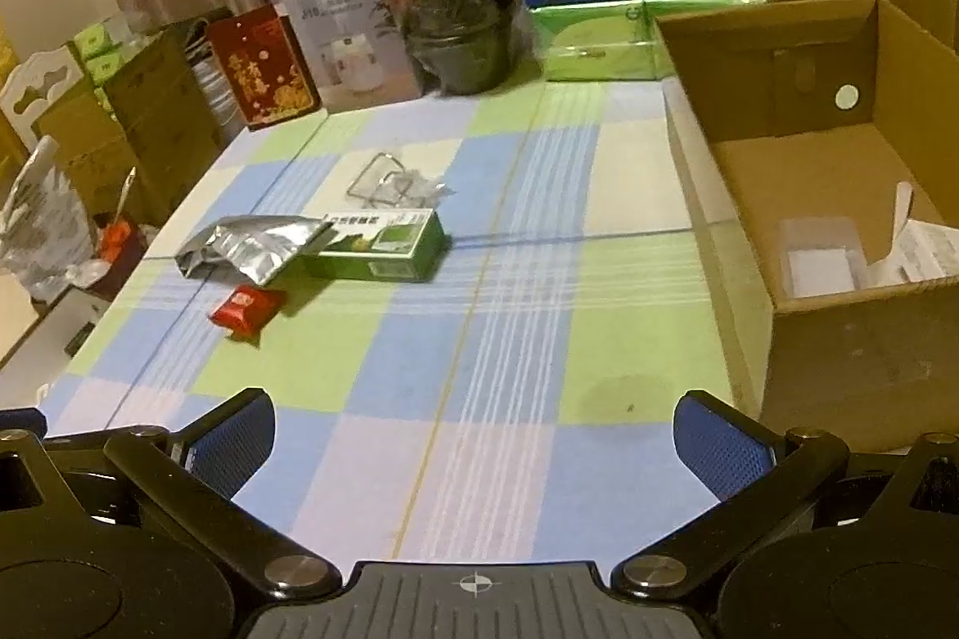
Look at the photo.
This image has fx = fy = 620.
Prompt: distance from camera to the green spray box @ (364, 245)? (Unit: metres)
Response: 0.499 metres.

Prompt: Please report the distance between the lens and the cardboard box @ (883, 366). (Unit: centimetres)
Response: 22.5 centimetres.

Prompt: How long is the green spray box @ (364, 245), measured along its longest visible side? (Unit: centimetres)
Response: 11.2 centimetres.

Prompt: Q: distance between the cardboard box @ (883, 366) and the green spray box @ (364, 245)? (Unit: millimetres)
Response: 389 millimetres.

